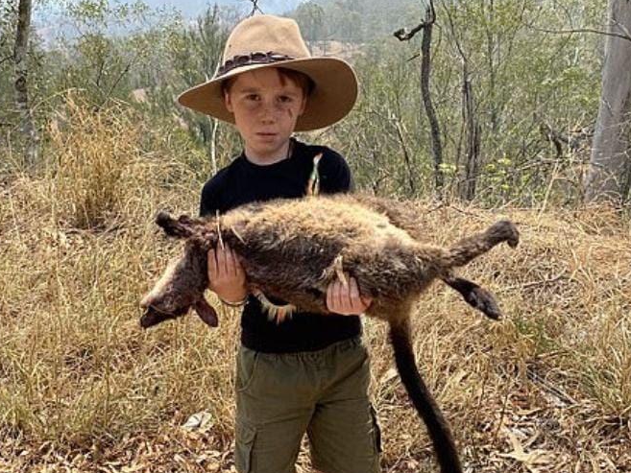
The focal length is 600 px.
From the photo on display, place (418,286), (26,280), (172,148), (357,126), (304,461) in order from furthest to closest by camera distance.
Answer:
1. (357,126)
2. (172,148)
3. (26,280)
4. (304,461)
5. (418,286)

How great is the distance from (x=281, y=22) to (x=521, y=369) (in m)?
2.19

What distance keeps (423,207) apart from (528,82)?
8.44 metres

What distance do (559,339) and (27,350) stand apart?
9.35ft

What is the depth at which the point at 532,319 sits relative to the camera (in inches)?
131

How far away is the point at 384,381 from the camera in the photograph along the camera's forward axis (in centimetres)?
297

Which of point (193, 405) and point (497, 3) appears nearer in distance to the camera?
point (193, 405)

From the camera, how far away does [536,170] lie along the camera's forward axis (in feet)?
24.2

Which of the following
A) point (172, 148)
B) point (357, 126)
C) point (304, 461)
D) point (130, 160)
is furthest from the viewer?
point (357, 126)

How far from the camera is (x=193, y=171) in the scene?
5.18m

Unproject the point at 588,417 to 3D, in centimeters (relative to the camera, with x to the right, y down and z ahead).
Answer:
(128, 86, 285)

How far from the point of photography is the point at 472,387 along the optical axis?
2.90m

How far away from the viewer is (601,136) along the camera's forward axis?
23.1 ft

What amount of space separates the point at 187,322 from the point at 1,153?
4019 millimetres

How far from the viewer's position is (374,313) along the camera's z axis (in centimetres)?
153

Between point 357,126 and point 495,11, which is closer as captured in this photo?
point 495,11

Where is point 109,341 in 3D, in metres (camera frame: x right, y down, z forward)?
(-1.12, 0.57, 3.16)

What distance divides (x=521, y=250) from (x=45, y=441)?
10.8ft

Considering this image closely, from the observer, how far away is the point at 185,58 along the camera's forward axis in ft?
43.2

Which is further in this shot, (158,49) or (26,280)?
(158,49)

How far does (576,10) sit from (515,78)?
2445 mm

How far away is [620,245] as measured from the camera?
4.56 meters

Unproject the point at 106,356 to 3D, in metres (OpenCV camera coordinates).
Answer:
(-1.12, 0.64, 3.12)
